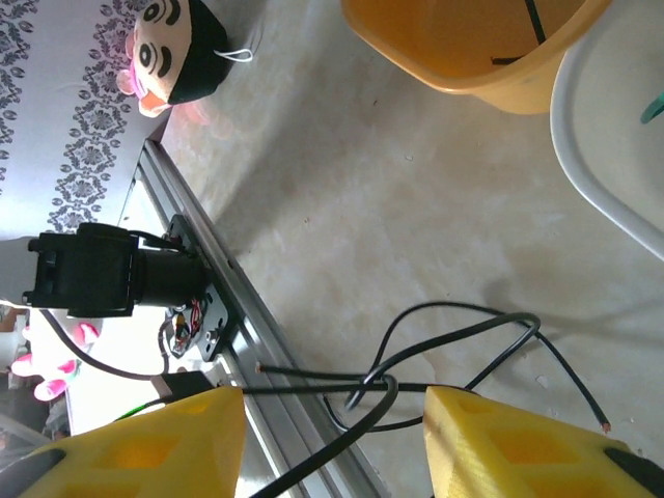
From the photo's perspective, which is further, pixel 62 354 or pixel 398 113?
pixel 62 354

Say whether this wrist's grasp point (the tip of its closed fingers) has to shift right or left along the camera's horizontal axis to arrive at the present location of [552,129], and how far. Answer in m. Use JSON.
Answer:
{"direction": "right", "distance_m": 0.077}

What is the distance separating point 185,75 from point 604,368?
44.7cm

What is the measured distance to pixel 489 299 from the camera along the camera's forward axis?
21.9 centimetres

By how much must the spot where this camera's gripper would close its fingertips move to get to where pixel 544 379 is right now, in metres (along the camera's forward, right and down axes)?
(0.101, 0.101, 0.025)

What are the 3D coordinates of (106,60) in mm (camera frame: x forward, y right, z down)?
(565, -316, -270)

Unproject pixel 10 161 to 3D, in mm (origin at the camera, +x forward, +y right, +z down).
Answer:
(570, -454, -130)

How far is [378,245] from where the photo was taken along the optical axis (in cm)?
27.9

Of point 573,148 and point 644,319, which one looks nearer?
point 573,148

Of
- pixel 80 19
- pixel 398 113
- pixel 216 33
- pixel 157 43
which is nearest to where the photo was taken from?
pixel 398 113

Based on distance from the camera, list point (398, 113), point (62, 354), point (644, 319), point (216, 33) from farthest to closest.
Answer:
1. point (62, 354)
2. point (216, 33)
3. point (398, 113)
4. point (644, 319)

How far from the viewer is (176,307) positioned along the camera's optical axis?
45.3 cm

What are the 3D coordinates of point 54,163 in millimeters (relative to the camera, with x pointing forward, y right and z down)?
(602, -414, -134)

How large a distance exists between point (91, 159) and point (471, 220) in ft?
2.012

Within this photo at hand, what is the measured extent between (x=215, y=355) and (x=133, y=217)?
1.133ft

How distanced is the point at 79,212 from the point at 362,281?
1.907 feet

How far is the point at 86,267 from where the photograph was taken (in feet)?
1.152

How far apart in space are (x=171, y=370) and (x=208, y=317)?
113mm

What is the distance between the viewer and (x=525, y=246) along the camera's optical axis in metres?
0.208

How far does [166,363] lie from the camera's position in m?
0.482

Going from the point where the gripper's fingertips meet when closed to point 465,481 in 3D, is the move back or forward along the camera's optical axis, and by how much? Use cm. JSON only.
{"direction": "back", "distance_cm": 2.5}

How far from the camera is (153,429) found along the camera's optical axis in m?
0.071

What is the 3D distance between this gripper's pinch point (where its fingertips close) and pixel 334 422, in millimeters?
216

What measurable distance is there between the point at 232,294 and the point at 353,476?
206mm

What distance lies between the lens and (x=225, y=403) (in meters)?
0.080

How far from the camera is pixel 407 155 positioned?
269mm

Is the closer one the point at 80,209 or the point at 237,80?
the point at 237,80
